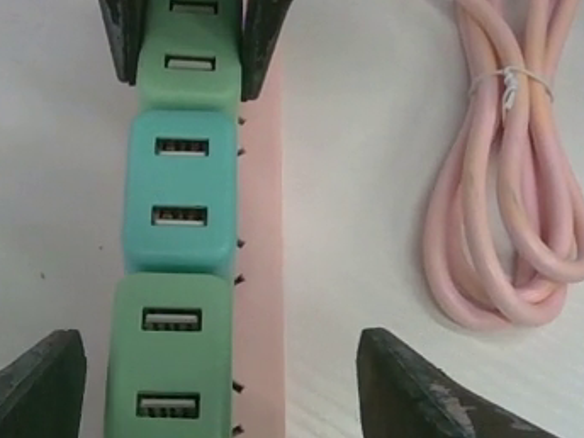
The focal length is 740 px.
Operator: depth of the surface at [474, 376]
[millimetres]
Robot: It's 228 millimetres away.
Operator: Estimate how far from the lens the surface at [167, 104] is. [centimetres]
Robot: 17.6 centimetres.
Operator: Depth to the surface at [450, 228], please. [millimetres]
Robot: The surface at [450, 228] sits about 248 millimetres away.
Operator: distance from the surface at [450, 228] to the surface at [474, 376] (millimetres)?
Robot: Approximately 49 millimetres.
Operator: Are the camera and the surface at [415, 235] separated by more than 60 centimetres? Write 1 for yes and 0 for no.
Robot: 0
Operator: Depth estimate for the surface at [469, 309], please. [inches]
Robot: The depth is 9.2 inches.
